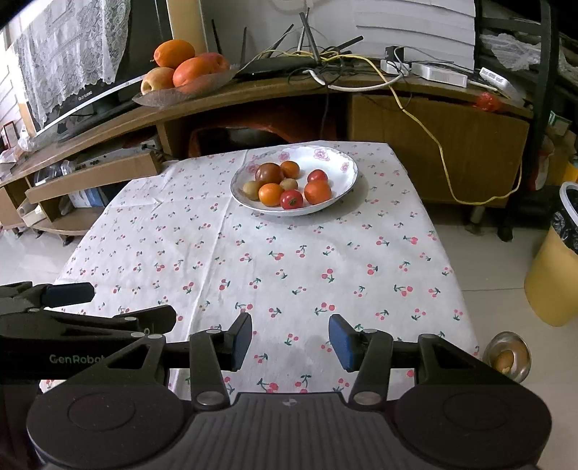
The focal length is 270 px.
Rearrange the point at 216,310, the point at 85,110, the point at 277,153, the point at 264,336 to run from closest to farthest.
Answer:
the point at 264,336, the point at 216,310, the point at 277,153, the point at 85,110

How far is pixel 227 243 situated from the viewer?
341 mm

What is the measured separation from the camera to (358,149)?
18.59 inches

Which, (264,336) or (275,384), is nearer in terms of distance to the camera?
(275,384)

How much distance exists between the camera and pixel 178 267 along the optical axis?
321mm

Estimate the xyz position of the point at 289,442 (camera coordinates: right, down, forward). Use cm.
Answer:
(0.0, 3.6, 4.3)

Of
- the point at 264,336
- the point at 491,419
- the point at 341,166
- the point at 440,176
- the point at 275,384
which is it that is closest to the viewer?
the point at 491,419

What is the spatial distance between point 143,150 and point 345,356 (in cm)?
59.9

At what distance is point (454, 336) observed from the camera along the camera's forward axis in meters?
0.203

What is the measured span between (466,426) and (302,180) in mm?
395

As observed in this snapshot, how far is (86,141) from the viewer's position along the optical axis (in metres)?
0.455

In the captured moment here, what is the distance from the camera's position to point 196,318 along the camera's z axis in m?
0.263

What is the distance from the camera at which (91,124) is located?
0.591m

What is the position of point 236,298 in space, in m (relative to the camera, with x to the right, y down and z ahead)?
(-0.058, 0.046, 0.276)

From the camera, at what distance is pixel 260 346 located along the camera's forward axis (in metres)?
0.234

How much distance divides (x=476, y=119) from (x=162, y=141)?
69.7 centimetres

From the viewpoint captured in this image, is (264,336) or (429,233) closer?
(264,336)

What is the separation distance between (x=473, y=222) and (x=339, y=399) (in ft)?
2.703

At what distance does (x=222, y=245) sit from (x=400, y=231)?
225 millimetres

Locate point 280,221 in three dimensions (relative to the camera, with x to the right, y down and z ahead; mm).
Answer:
(-14, -44, 353)

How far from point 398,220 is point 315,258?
12.1cm

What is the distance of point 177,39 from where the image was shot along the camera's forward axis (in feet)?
1.324
